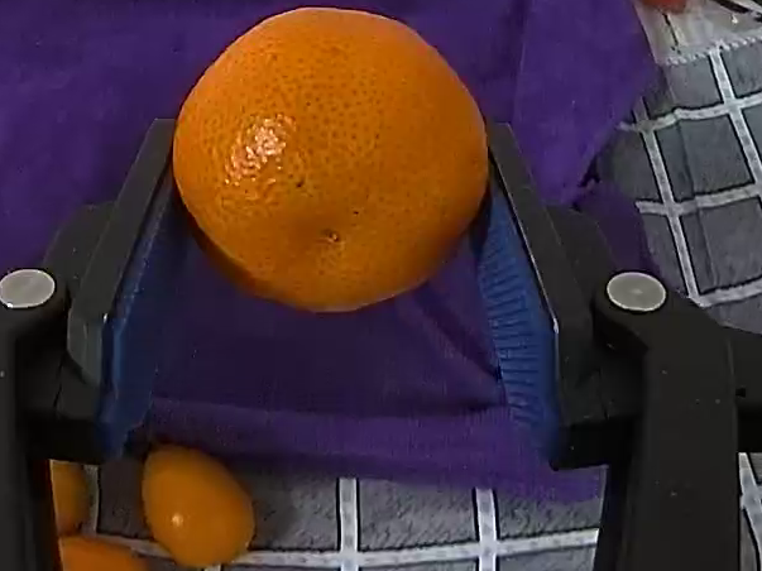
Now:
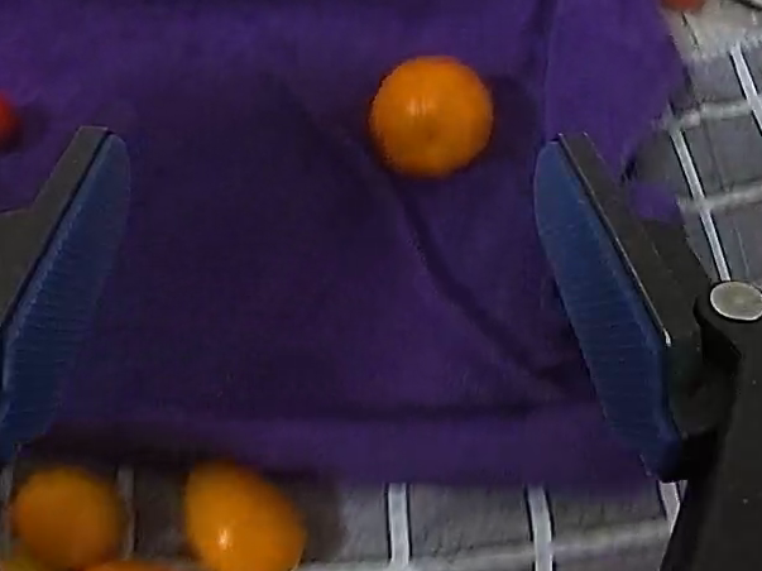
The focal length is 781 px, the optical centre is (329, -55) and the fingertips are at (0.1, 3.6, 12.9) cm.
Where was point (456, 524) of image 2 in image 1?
[405, 517]
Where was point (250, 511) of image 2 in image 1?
[203, 493]
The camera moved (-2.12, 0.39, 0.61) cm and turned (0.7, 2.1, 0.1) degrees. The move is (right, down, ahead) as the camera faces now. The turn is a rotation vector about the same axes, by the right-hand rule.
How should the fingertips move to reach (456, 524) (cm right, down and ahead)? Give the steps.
Same point in image 1: (405, 517)
Lens distortion: too large to triangulate
Estimated depth ≈ 18.1 cm
Right of the camera ≈ 3.8 cm
Down from the camera ≈ 17.1 cm
From the fingertips = (right, down, depth) − fingertips = (3.8, 17.1, 18.1) − (0.1, 3.6, 12.9) = (3.7, 13.5, 5.2) cm
Between the fingers? no
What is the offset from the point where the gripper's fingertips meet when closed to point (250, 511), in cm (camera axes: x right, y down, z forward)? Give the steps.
Same point in image 1: (203, 493)
Lens distortion: too large to triangulate
Estimated depth ≈ 17.1 cm
Right of the camera ≈ -2.2 cm
Down from the camera ≈ 15.5 cm
From the fingertips = (right, down, depth) − fingertips = (-2.2, 15.5, 17.1) − (0.1, 3.6, 12.9) = (-2.3, 11.9, 4.2) cm
Between the fingers? no
